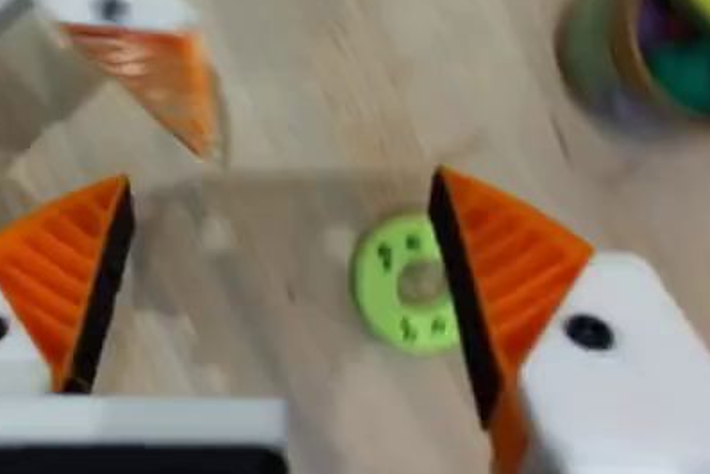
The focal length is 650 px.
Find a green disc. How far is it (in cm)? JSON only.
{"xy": [415, 328], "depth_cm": 41.8}
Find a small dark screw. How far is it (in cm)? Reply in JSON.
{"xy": [587, 330], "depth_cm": 12.7}
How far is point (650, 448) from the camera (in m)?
0.101
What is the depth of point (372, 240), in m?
0.419
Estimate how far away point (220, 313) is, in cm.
43.1
